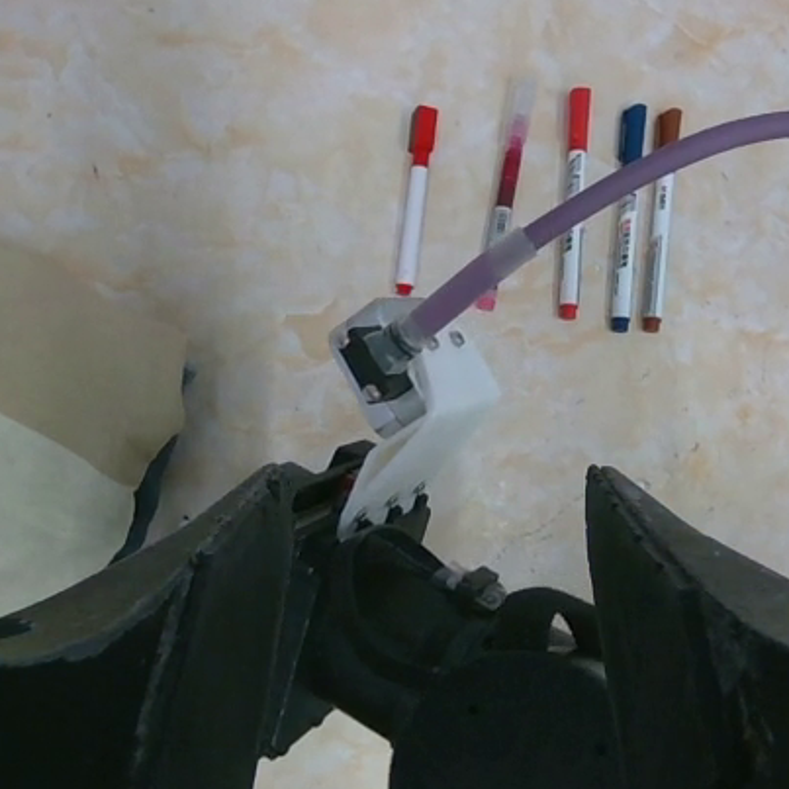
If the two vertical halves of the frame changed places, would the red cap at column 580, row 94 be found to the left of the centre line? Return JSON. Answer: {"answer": "yes"}
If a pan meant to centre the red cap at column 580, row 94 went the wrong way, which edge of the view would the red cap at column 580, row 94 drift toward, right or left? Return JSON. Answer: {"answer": "right"}
